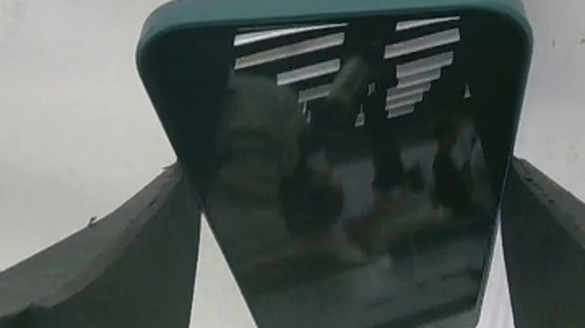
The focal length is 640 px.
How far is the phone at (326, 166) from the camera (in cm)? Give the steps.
Actual span ≈ 6.7 cm
Edges: (188, 175), (511, 155)
Span in pixels = √((511 − 188)² + (175 − 155)²) = 324 px
Depth = focal length × actual span ÷ span in pixels = 640 × 6.7 ÷ 324 = 13.2 cm
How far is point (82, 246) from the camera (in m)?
0.096
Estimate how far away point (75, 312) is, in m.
0.077
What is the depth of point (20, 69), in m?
0.232
